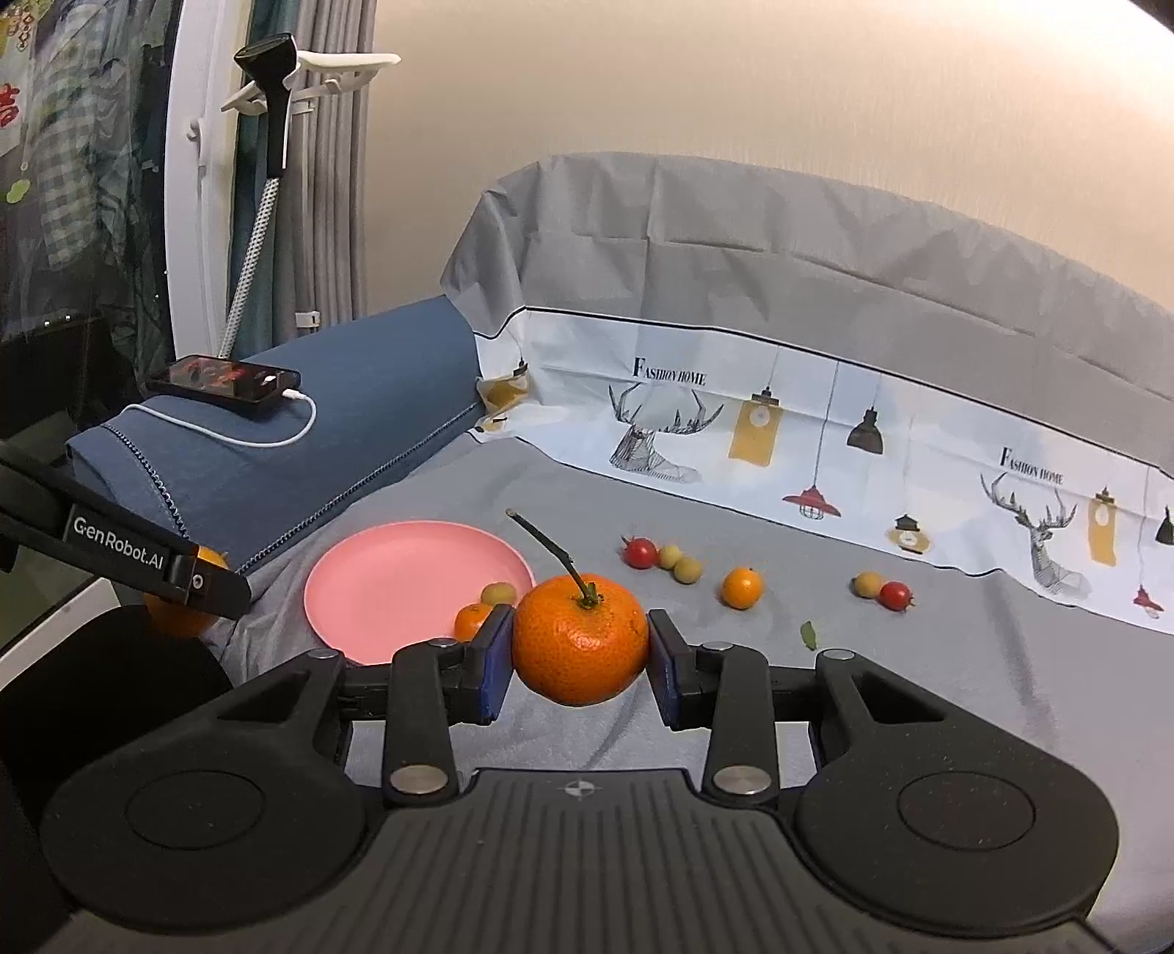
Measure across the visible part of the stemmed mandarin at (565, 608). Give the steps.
Real span ≈ 3.1 cm
Edges: (515, 610), (641, 607)
Span in pixels = √((641 − 515)² + (610 − 607)²) = 126 px
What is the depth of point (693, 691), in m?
0.095
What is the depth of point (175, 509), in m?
0.336
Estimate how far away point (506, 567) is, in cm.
49.4
